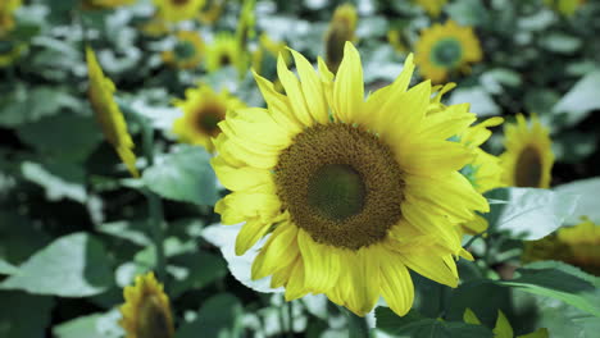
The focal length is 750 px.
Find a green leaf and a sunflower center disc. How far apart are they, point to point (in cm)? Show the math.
Green leaf: pixel (531, 211), depth ≈ 60.8 cm
Sunflower center disc: pixel (340, 185), depth ≈ 58.2 cm
Offset across the image ≈ 15.8 cm
Depth offset = 60.8 - 58.2 = 2.6 cm
Distance = √(offset across the image² + depth offset²) = √(15.8² + 2.6²) = 16.0 cm
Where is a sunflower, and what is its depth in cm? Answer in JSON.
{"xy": [348, 186], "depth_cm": 58.1}
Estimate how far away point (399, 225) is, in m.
0.557
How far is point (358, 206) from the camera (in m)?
0.579
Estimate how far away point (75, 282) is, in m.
0.830
